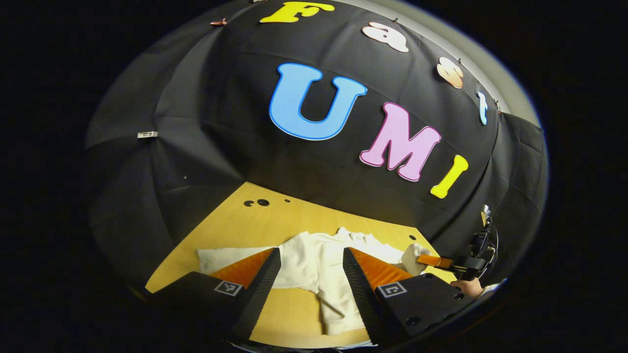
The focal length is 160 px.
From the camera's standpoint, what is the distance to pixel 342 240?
55.4 cm

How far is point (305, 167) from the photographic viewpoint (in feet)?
2.233

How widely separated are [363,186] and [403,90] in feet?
1.735

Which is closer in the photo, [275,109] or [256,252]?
[256,252]

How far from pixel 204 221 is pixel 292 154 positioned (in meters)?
0.452

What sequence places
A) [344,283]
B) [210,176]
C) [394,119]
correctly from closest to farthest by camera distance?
[344,283] → [394,119] → [210,176]

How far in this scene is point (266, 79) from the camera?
0.460 metres

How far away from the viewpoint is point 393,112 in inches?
20.59

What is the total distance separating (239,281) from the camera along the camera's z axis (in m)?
0.079

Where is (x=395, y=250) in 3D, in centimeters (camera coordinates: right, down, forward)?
(35.4, 35.1, 55.9)

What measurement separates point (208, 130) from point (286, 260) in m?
0.680

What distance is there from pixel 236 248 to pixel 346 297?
34.0 centimetres

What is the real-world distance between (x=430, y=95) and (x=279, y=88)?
0.649 m

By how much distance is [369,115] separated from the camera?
54.2cm

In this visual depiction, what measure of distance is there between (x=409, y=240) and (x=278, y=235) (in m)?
0.690

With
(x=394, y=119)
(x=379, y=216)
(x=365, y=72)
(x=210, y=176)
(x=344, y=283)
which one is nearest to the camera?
(x=344, y=283)

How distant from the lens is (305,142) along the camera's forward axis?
0.612 m

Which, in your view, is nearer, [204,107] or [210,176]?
[204,107]

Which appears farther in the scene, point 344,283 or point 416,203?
point 416,203

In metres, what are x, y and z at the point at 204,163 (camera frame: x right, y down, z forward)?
(-0.521, -0.090, 0.609)

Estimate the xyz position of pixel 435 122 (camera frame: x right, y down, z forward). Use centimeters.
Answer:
(56.2, -30.2, 51.8)

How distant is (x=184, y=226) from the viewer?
55.5cm

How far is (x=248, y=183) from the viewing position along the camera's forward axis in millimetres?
774
